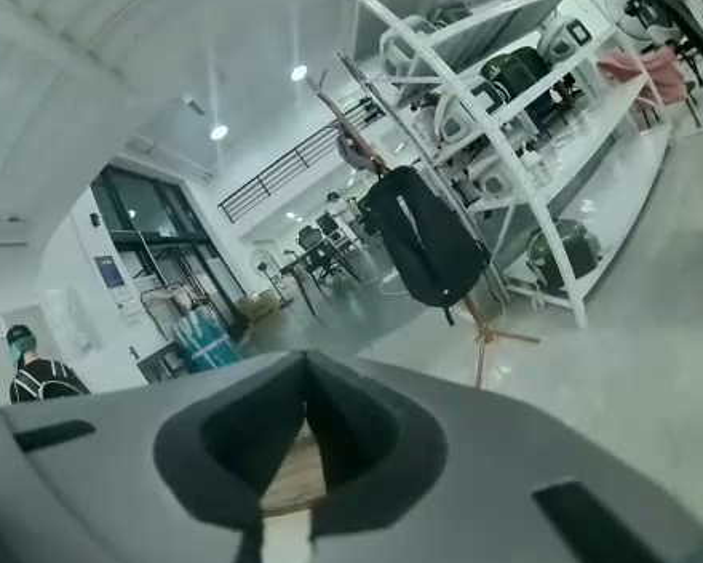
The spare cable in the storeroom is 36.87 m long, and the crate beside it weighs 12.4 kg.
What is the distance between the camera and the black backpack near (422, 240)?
3.0 feet
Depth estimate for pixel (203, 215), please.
18.2 feet
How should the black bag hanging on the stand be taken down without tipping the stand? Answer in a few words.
Steady the stand, then lift the bag off
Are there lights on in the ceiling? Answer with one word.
Yes
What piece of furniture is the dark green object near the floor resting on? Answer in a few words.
The bottom shelf of the white rack
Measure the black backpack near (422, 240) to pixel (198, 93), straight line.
17.1 feet
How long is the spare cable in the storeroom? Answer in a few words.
36.87 m
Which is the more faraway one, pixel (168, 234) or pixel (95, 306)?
pixel (168, 234)
